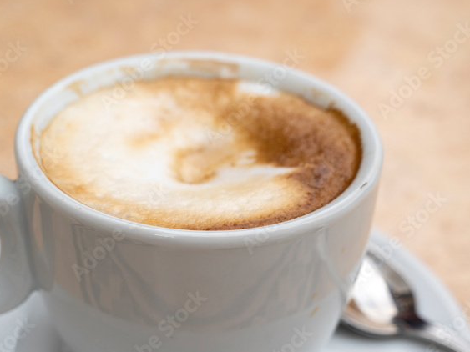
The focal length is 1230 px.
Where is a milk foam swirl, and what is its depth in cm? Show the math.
Position in the image: (199, 153)
Edges: (39, 150), (360, 155)
Apparent size = sqrt((360 - 39)**2 + (155 - 150)**2) = 321 px
Physical size ~ 7.3 cm
Depth = focal length * physical size / apparent size = 1230 * 7.3 / 321 = 28.0 cm
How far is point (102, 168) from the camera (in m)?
0.272
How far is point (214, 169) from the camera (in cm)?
28.0
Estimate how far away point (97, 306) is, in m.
0.260
